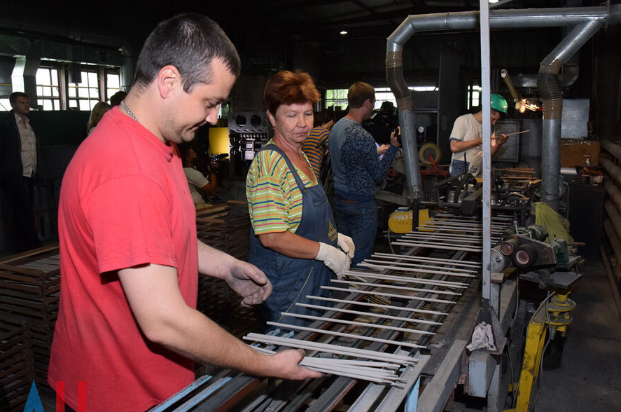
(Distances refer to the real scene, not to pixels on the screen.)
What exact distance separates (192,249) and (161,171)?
0.29m

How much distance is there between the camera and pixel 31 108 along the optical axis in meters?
8.53

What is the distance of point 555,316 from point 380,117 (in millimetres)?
4605

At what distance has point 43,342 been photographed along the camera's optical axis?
3.33 meters

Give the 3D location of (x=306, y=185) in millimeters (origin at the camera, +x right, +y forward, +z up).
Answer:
(-17, 2353, 100)

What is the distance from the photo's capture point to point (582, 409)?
10.9 ft

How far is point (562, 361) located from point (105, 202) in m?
4.06

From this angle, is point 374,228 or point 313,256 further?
point 374,228

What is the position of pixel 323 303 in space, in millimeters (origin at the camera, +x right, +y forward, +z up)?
(59, 2269, -456)

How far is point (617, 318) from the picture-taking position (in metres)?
4.76

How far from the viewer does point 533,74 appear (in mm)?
13159

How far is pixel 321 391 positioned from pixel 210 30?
4.38ft

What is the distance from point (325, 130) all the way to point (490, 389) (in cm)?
340

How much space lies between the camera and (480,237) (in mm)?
2842

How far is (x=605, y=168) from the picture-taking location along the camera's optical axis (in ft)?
22.0

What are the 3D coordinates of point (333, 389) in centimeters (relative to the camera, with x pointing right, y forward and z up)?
(7, 137, -52)

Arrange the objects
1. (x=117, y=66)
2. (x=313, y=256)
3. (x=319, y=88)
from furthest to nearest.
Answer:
1. (x=319, y=88)
2. (x=117, y=66)
3. (x=313, y=256)

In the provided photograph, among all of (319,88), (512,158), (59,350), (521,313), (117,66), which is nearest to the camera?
(59,350)

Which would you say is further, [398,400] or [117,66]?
[117,66]

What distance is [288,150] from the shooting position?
2.43m

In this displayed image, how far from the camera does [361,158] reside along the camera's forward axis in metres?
3.87

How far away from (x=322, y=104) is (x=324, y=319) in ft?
49.7
